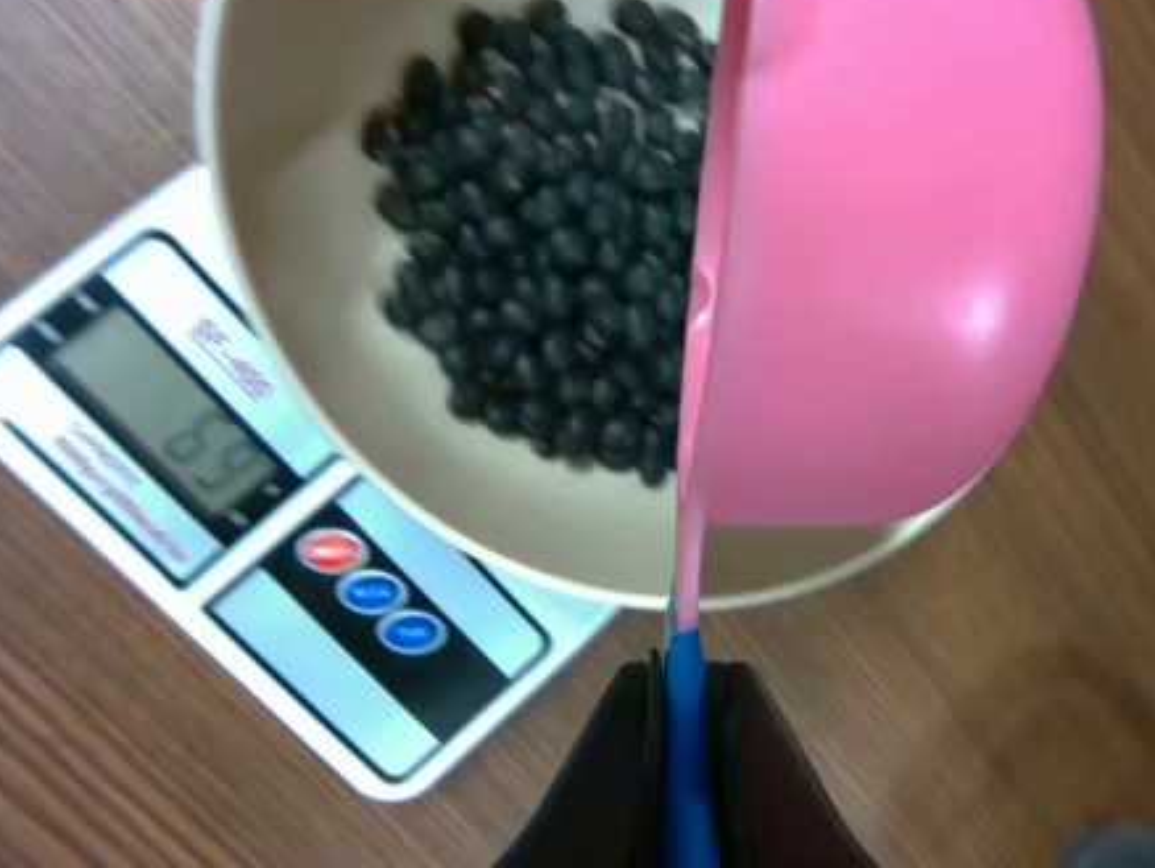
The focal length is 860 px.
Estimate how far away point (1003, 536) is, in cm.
30.1
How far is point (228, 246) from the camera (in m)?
0.13
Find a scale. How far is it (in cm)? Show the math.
Pixel: (386, 639)
Edges: (54, 266), (490, 733)
Size in the image = sqrt((490 - 54)^2 + (733 - 266)^2) = 639 px
True size: about 15.3 cm
Depth = focal length * true size / size in the image = 860 * 15.3 / 639 = 20.6 cm
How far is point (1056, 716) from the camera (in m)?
0.31
